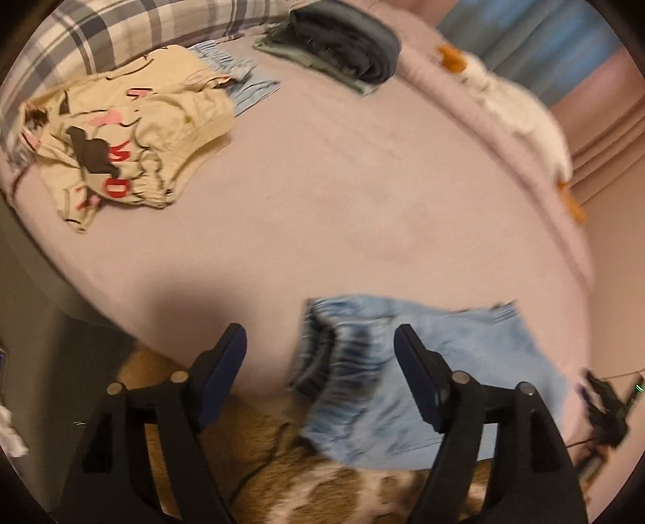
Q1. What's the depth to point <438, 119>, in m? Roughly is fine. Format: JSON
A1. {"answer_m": 0.45}

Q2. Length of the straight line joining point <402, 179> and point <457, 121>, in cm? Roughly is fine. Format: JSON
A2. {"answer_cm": 40}

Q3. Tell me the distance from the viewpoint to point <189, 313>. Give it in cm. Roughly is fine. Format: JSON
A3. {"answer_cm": 16}

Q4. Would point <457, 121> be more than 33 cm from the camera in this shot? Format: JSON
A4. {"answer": true}

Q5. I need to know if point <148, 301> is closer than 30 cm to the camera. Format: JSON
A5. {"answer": true}

